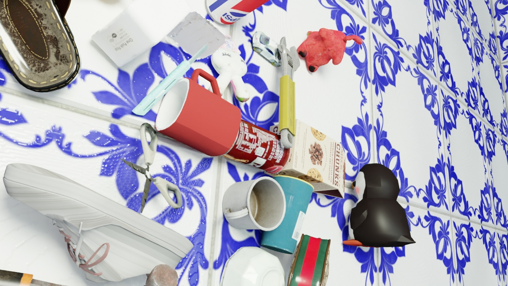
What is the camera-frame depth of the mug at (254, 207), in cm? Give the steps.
Edges: (222, 204), (286, 204)
Real span across the view ≈ 10.2 cm
Apparent span = 286 - 222 = 64 px
Focal length ≈ 360 px
Distance from the camera = focal length * real span / apparent span = 360 * 10.2 / 64 = 57.4 cm
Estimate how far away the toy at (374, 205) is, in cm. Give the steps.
Edges: (377, 163), (377, 247)
Real span across the view ≈ 18.5 cm
Apparent span = 247 - 163 = 84 px
Distance from the camera = focal length * real span / apparent span = 360 * 18.5 / 84 = 79.3 cm
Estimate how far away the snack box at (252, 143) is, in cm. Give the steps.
Edges: (235, 139), (288, 161)
Real span across the view ≈ 9.5 cm
Apparent span = sqrt((288 - 235)^2 + (161 - 139)^2) = 57 px
Distance from the camera = focal length * real span / apparent span = 360 * 9.5 / 57 = 60.0 cm
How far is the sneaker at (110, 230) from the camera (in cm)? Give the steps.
Edges: (3, 179), (177, 264)
Real span across the view ≈ 21.7 cm
Apparent span = sqrt((177 - 3)^2 + (264 - 179)^2) = 194 px
Distance from the camera = focal length * real span / apparent span = 360 * 21.7 / 194 = 40.3 cm
